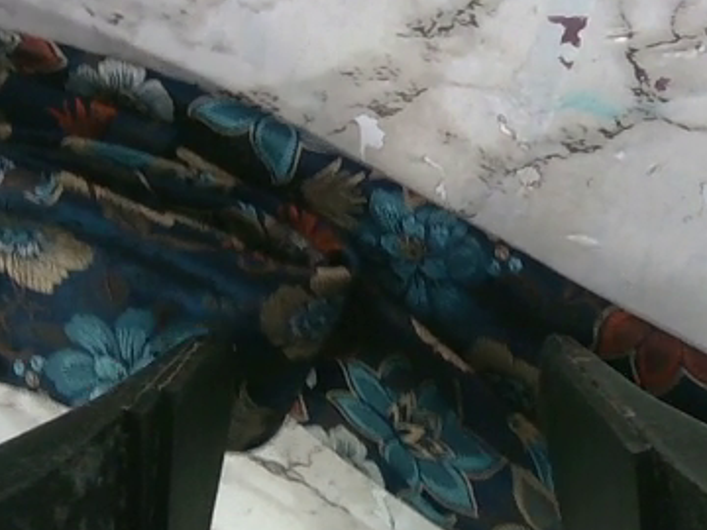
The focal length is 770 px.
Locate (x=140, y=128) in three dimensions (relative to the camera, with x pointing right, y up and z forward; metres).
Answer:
(-0.045, 0.029, 0.167)

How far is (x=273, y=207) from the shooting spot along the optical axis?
6.42 inches

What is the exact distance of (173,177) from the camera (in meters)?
0.157

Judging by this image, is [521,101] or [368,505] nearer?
[521,101]

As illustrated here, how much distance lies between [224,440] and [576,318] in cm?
7.1

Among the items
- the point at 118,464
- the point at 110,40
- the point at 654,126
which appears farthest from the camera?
the point at 110,40

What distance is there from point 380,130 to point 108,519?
95mm

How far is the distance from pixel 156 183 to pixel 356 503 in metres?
0.097

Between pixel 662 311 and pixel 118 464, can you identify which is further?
pixel 662 311

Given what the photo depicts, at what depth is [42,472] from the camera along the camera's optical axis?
3.34 inches

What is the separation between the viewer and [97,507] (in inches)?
3.58

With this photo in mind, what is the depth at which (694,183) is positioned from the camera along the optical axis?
132 mm

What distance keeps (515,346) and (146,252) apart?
0.239 ft

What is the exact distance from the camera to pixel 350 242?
0.163 m

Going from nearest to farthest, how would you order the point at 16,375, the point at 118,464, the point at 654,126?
the point at 118,464 → the point at 654,126 → the point at 16,375

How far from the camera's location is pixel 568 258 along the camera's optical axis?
148 millimetres

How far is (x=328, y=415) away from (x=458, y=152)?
0.222 ft

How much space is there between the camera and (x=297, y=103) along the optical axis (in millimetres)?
168

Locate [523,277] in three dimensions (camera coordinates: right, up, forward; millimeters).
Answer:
(34, -2, 150)

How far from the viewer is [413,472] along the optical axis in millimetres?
168

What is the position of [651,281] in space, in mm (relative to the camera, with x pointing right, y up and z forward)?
(56, -3, 141)

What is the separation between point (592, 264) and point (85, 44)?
13.3 cm

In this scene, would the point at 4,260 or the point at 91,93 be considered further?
the point at 91,93
